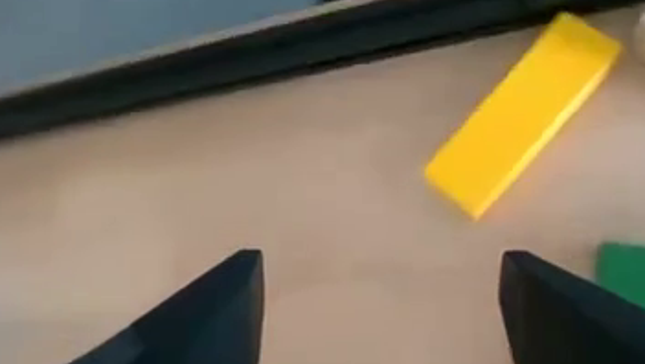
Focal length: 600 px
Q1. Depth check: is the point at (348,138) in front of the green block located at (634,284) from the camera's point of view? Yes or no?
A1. No.

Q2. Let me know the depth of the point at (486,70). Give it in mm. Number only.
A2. 259

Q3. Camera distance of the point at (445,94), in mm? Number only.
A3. 263

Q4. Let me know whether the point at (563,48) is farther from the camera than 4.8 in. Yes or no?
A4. Yes.

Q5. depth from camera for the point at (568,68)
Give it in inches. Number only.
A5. 9.2

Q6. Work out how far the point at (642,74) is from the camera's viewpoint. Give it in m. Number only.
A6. 0.234

